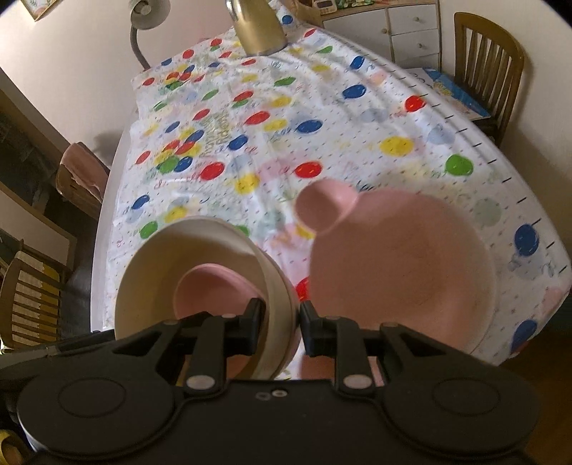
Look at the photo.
At which pixel can you see a round ear, and how far away, in mm? Answer: x=325, y=207, 300 millimeters
Calculate the distance from the pink plate at x=404, y=271 to point x=186, y=100. Answer: Looks like 735 millimeters.
Point to the cream bowl, then give the depth in mm. Answer: x=186, y=235, 150 millimeters
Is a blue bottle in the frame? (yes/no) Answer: No.
Order point x=349, y=27 and the gold kettle by distance to the camera: which is closest? Answer: The gold kettle is closest.
